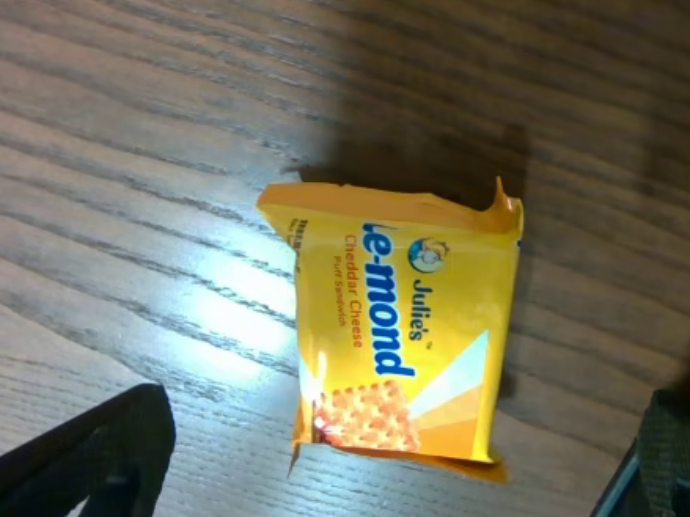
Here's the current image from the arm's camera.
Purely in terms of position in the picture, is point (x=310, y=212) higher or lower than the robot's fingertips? higher
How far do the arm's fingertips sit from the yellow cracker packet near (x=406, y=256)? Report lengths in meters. 0.03 meters
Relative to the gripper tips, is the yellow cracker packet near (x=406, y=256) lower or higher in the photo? higher
